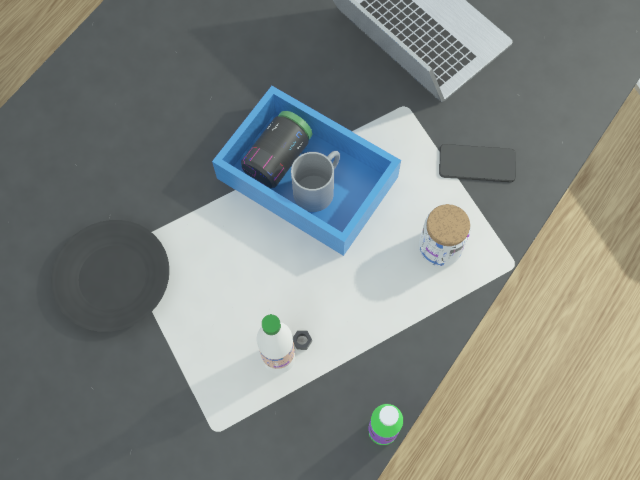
Query: From where this photo was taken, how far away is the jar seen at (444, 235)? Give it in feet. Leave out the unit.
Result: 4.8
Query: From where this photo was taken, how far away is the spot at pixel (457, 454)? Give it in feet. Leave out the unit.
Result: 7.5
Query: From where this photo was taken, how far away is the bottle seen at (275, 345)? Give it in feet. Leave out the unit.
Result: 4.4
Query: From where this photo was taken, how far away is the spot at pixel (524, 59)? Give it in feet. Leave out the unit.
Result: 5.7
Query: From where this photo was taken, how far away is the spot at pixel (259, 130)? Give it in feet. Leave out the unit.
Result: 5.5
